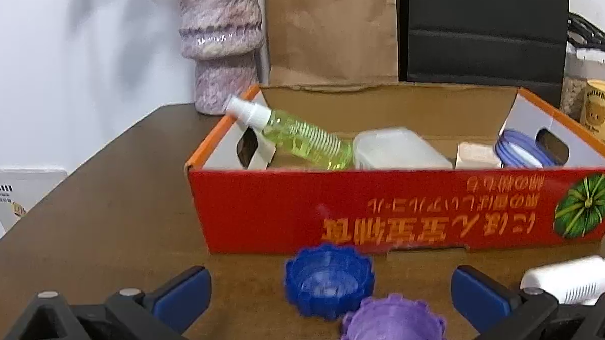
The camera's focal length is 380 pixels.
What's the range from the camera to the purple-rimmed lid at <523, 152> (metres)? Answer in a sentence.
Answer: The depth of the purple-rimmed lid at <523, 152> is 0.319 m.
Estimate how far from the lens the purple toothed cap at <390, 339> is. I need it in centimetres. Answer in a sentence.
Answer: From the lens, the purple toothed cap at <390, 339> is about 17.8 cm away.
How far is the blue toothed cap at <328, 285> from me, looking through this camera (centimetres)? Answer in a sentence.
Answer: The blue toothed cap at <328, 285> lies at roughly 21.9 cm from the camera.
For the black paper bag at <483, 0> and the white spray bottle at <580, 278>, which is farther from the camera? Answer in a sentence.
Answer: Of the black paper bag at <483, 0> and the white spray bottle at <580, 278>, the more remote from the camera is the black paper bag.
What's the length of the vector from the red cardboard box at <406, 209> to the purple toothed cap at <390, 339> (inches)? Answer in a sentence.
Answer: The distance from the red cardboard box at <406, 209> to the purple toothed cap at <390, 339> is 3.6 in.
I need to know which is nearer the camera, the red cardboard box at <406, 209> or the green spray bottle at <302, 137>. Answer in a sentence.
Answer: Between the red cardboard box at <406, 209> and the green spray bottle at <302, 137>, the one that comes first in depth is the red cardboard box.
